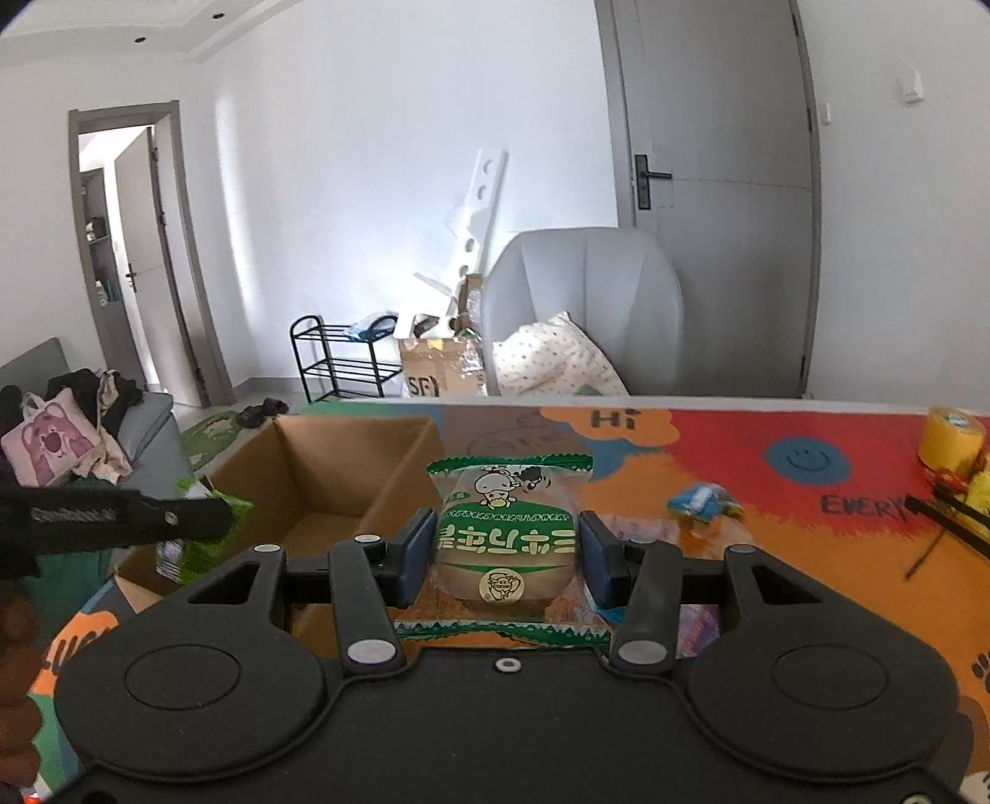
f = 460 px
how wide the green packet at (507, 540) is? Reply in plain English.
The green packet at (507, 540) is roughly 1.5 inches across.

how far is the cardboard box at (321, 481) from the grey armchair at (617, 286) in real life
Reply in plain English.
As the crow flies, the grey armchair at (617, 286) to the cardboard box at (321, 481) is 33.3 inches.

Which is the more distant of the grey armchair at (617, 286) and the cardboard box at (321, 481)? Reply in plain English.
Between the cardboard box at (321, 481) and the grey armchair at (617, 286), the one that lies farther from the camera is the grey armchair.

